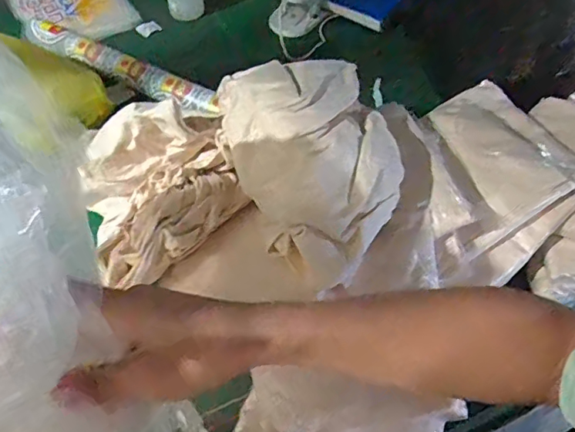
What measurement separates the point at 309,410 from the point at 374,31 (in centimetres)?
73.5

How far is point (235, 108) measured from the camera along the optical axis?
566 millimetres

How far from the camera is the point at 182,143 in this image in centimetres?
58.6

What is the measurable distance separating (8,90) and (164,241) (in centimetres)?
23.7

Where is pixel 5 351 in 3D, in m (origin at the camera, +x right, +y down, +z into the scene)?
(-0.138, 0.066, 0.252)

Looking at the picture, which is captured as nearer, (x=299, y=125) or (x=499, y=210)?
(x=299, y=125)

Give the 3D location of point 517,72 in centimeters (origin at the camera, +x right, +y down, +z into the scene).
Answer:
(36.0, -22.5, 80.4)

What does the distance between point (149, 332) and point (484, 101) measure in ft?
2.064

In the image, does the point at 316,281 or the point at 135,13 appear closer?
the point at 316,281

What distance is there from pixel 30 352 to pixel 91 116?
1.840 ft

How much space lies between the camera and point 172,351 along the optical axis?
0.949 feet

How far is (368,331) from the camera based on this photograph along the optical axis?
0.334m

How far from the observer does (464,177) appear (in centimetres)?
61.3

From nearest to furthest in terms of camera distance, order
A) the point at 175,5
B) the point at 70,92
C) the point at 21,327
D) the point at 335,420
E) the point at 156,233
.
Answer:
the point at 21,327
the point at 335,420
the point at 156,233
the point at 70,92
the point at 175,5

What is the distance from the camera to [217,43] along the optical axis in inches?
42.12

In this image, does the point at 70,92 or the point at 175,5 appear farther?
the point at 175,5

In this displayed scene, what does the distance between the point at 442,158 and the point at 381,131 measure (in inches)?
4.03

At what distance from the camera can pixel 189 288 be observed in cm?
55.6

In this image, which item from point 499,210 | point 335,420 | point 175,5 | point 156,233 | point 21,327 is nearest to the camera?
point 21,327

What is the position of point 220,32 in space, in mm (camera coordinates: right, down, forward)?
(-137, -377, 1058)

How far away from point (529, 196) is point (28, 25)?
2.786 feet

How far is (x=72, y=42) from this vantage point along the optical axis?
85.6 cm

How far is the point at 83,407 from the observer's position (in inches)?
10.93
